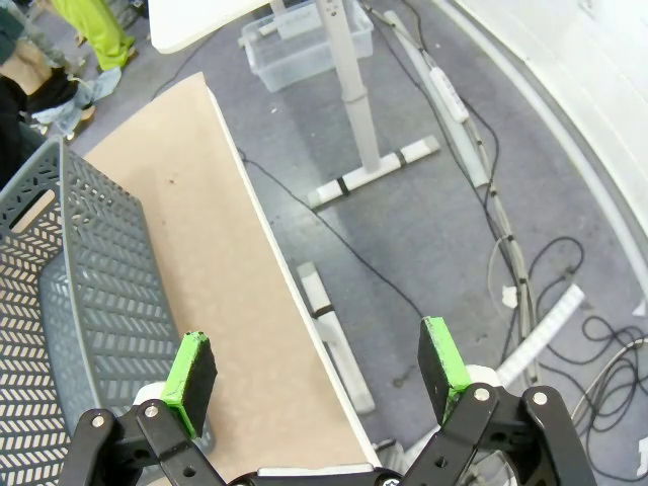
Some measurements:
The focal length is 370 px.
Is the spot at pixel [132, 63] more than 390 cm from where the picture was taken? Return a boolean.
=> false
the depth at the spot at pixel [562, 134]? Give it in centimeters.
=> 112.1 cm
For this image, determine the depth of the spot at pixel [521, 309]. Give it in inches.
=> 40.7 in
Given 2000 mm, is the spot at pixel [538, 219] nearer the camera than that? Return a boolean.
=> true
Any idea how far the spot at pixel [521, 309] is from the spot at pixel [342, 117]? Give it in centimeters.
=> 94.5 cm
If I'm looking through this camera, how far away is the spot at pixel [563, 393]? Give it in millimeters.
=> 928 mm
